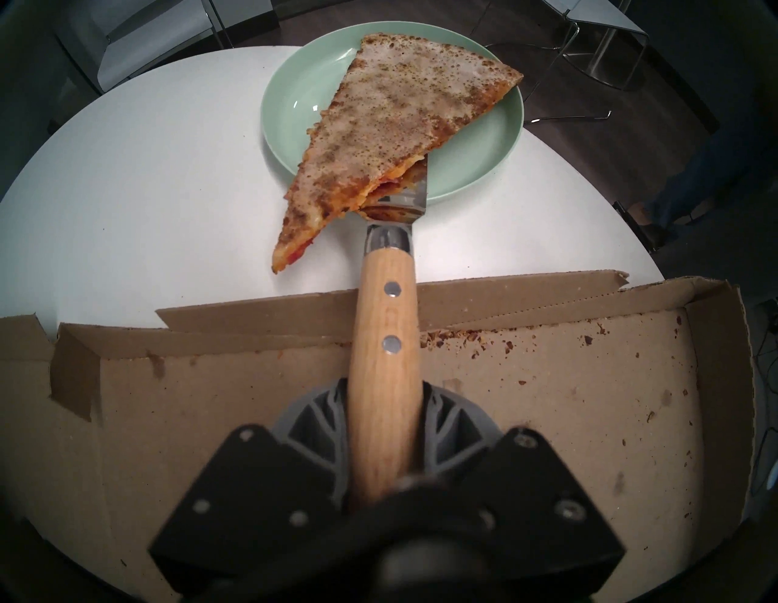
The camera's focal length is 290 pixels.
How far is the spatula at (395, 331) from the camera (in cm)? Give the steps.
True span ≈ 2.6 cm
Edges: (354, 331), (419, 332)
Apparent span = √((419 − 354)² + (332 − 331)²) = 65 px
Depth = focal length × true span ÷ apparent span = 290 × 2.6 ÷ 65 = 11.6 cm
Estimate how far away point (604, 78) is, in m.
1.22
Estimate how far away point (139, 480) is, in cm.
14.9
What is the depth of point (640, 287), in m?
0.15
